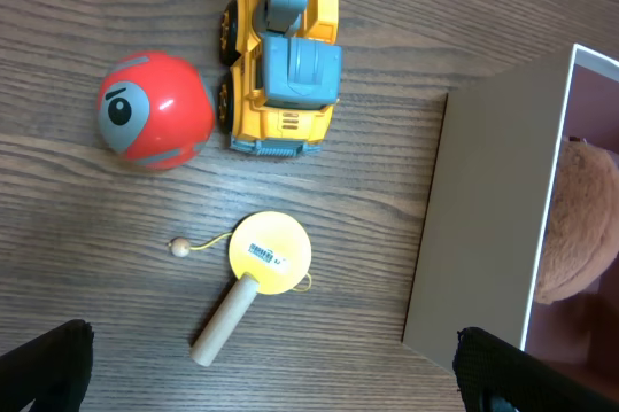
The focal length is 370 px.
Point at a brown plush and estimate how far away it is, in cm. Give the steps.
Position in the image: (589, 218)
Endpoints: (576, 291), (602, 149)
Size in pixels = √((602 − 576)² + (291 − 149)²) = 144 px
Physical size ≈ 8.5 cm
Distance from the camera = focal length × physical size ÷ size in pixels = 370 × 8.5 ÷ 144 = 21.8 cm
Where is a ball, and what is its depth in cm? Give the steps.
Position in the image: (155, 105)
Endpoints: (100, 91), (211, 128)
Size in pixels = √((211 − 100)² + (128 − 91)²) = 117 px
Physical size ≈ 5.4 cm
Distance from the camera = focal length × physical size ÷ size in pixels = 370 × 5.4 ÷ 117 = 17.1 cm
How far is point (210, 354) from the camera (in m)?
0.219
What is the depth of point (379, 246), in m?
0.265
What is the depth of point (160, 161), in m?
0.185
